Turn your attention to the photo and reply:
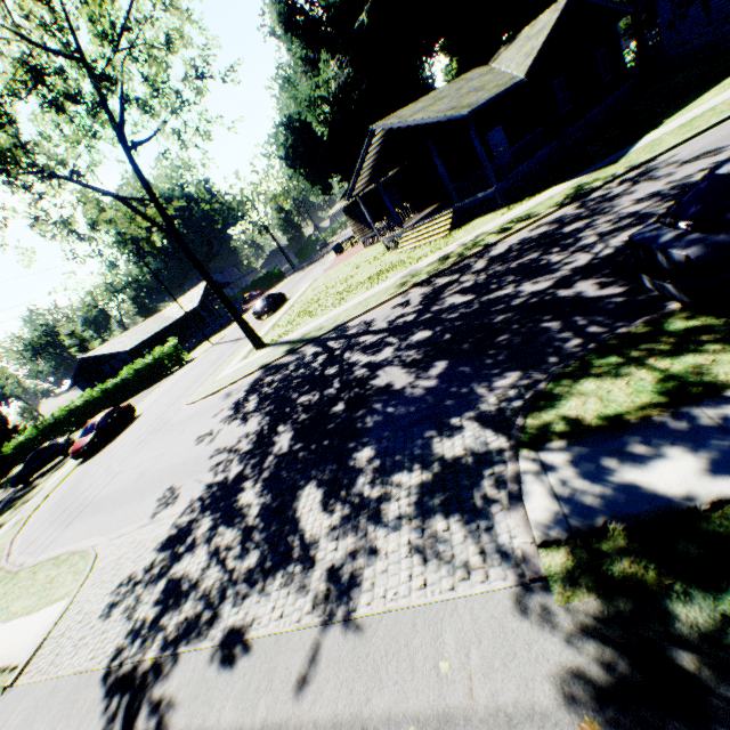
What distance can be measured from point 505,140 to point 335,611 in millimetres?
24059

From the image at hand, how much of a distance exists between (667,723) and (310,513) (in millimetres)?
4799

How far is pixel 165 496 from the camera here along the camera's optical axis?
35.0 ft

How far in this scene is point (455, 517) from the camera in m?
4.61

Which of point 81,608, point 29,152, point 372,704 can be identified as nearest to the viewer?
point 372,704

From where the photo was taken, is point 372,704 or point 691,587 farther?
point 372,704

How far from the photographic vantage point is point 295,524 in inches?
245

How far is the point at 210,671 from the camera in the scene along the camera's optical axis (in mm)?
4785

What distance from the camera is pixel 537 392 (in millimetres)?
5602

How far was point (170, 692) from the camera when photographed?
15.9 feet

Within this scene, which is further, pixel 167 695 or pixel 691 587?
pixel 167 695

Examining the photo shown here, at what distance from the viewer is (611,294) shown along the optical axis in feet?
22.6

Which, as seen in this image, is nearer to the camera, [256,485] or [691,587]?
[691,587]

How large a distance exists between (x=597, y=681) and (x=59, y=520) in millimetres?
19044

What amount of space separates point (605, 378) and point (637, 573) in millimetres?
2730

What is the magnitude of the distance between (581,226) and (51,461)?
3854cm

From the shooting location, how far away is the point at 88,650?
6.57 meters

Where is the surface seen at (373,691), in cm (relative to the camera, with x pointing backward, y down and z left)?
(-355, 318, -8)

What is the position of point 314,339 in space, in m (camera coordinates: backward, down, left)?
(-16.56, -1.16, 2.30)

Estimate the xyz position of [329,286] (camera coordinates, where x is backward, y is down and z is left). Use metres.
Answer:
(-28.03, -6.00, 2.76)

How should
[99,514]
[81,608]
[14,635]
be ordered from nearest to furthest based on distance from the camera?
1. [81,608]
2. [14,635]
3. [99,514]

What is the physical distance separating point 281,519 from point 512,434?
4.25 metres

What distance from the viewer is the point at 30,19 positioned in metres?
12.8
